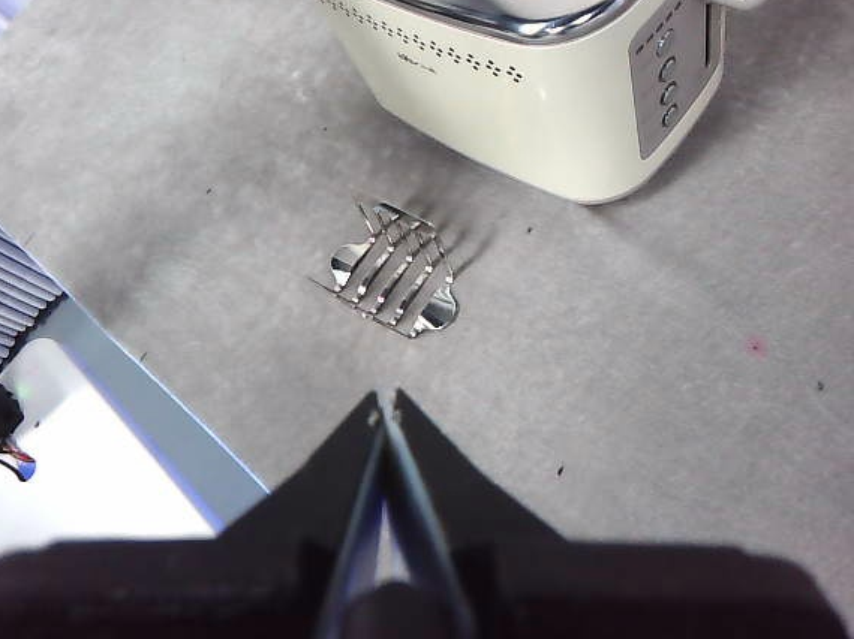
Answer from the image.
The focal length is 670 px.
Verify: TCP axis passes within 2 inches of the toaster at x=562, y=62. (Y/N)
N
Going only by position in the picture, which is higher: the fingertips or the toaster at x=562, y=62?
the toaster at x=562, y=62
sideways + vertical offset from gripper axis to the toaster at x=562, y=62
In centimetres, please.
right: 8.4 / up: 5.1
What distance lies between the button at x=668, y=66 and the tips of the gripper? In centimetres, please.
31.7
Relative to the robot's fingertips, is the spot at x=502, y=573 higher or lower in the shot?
lower
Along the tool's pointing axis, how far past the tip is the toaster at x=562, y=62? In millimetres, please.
236
